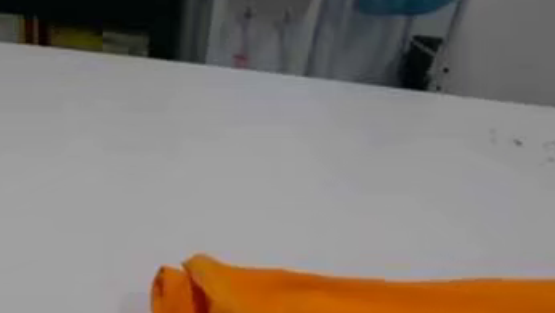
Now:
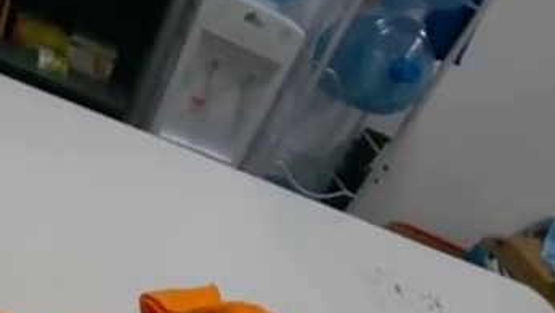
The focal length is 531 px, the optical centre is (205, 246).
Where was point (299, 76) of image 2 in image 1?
[332, 4]
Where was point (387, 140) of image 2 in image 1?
[439, 41]
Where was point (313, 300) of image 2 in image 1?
[439, 165]
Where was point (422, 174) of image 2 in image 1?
[485, 67]
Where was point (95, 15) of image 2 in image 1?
[118, 7]
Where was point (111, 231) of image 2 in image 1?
[227, 145]
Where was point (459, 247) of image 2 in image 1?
hidden
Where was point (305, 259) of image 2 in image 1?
[415, 134]
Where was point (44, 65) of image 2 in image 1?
hidden
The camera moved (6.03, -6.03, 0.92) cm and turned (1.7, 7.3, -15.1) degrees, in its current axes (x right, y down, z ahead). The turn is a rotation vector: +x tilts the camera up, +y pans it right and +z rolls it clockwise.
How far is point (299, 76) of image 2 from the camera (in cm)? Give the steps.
Match in image 1: (332, 4)
Lens distortion: small
Without the rotation = (332, 4) rotated by (-1.7, -7.3, 15.1) degrees = (316, 60)
Shift in x = 316 - 299 = 17 px
Pixels from centre = 316 - 205 = 111 px
Depth = (focal length * move right - pixels from centre * move ahead) / shift = (531 * 6.03 - 111 * 0.92) / 17 = (3201.93 - 102.12) / 17 = 3099.81 / 17 = 182.3 cm
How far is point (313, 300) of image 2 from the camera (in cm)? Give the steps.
Match in image 1: (439, 165)
Lens distortion: small
Without the rotation = (439, 165) rotated by (-1.7, -7.3, 15.1) degrees = (372, 236)
Shift in y = 236 - 300 = -64 px
Pixels from centre = 236 - 246 = -10 px
Depth = (focal length * move down - pixels from centre * move ahead) / shift = (531 * (-6.03) - (-10) * 0.92) / (-64) = (-3201.93 - (-9.2)) / (-64) = -3192.73 / (-64) = 49.9 cm
